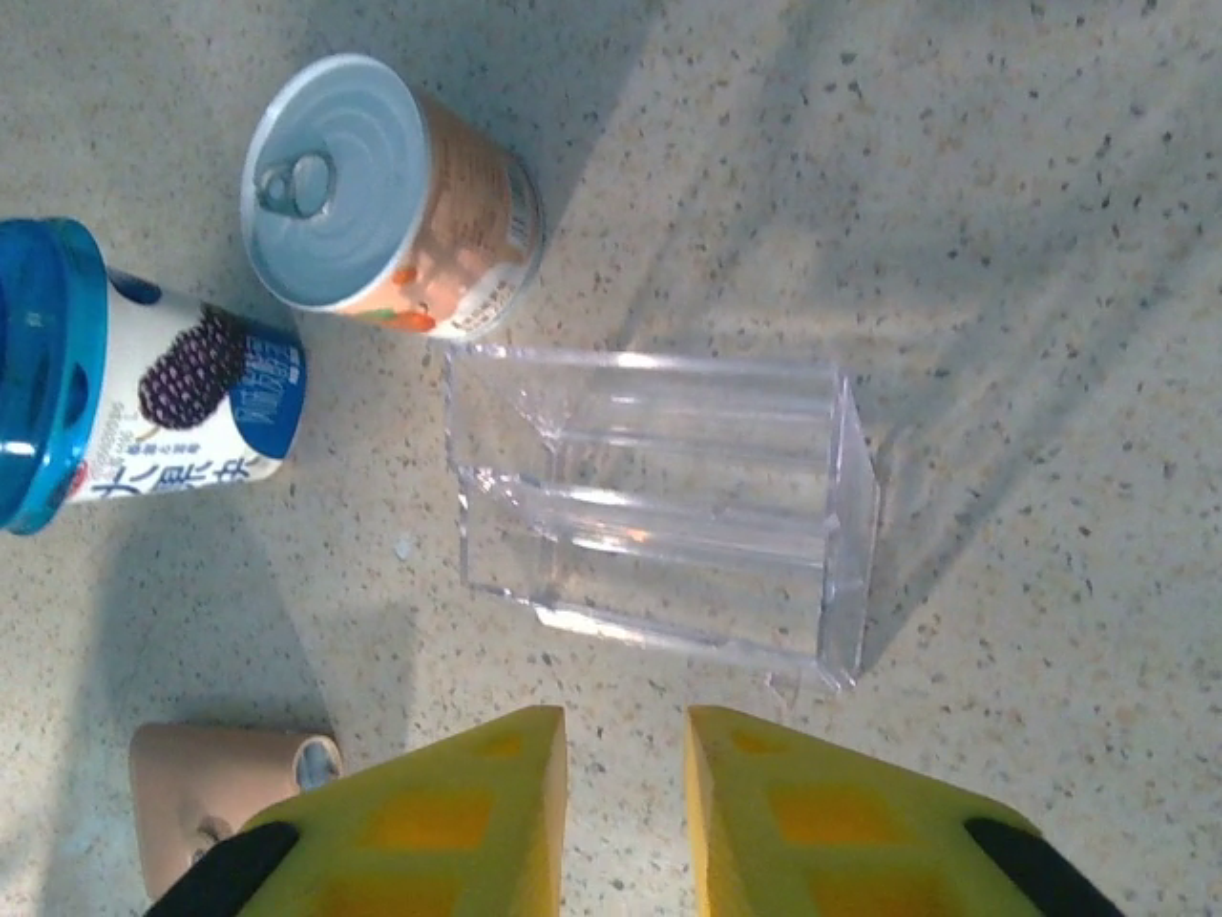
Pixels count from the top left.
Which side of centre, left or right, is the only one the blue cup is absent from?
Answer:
right
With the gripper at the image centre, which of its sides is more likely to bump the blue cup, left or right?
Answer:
left
